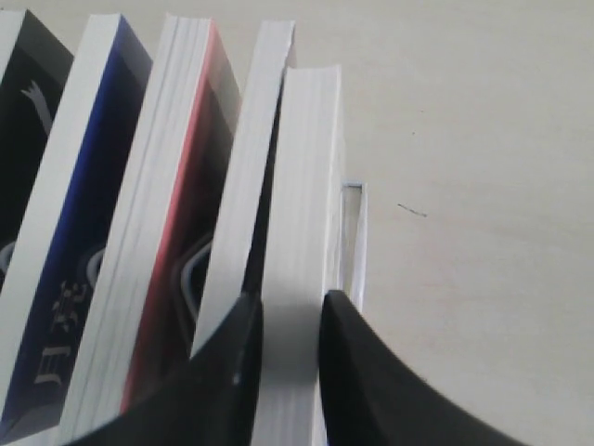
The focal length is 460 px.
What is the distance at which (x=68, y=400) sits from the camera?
121 millimetres

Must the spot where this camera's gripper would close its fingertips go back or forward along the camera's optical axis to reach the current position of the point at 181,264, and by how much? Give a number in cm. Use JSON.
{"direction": "forward", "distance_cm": 2.5}

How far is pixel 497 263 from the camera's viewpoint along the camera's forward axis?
0.32 m

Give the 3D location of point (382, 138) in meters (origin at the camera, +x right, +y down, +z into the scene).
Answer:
(0.069, -0.051, 0.361)

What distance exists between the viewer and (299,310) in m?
0.12

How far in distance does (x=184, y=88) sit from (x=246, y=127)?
28 millimetres

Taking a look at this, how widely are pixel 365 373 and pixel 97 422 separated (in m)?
0.08

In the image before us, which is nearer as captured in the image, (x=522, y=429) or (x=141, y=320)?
(x=141, y=320)

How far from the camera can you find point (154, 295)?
13.2cm

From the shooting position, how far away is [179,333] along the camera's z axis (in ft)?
0.49

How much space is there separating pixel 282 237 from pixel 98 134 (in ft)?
0.26

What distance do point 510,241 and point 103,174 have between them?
277 mm

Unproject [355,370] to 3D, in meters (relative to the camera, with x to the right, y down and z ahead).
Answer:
(0.010, 0.029, 0.081)

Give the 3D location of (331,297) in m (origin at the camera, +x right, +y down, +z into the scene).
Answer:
(0.009, 0.023, 0.112)

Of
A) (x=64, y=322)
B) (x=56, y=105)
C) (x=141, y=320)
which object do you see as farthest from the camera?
(x=56, y=105)

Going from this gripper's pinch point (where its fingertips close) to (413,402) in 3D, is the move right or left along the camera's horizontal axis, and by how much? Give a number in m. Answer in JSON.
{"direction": "right", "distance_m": 0.019}

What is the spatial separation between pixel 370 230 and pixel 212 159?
0.20 metres

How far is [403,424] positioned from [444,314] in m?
0.27

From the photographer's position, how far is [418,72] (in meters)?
0.37

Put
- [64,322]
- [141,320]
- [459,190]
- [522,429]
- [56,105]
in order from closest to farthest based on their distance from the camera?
[141,320] → [64,322] → [56,105] → [522,429] → [459,190]

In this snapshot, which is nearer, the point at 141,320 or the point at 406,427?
the point at 406,427

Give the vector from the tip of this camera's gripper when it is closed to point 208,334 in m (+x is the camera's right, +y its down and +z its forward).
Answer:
(-0.022, 0.003, 0.000)

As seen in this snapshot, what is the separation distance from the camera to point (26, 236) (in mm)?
139

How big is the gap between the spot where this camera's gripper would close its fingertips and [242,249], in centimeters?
2.5

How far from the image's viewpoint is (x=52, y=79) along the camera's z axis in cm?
18.2

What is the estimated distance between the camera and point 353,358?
3.33 inches
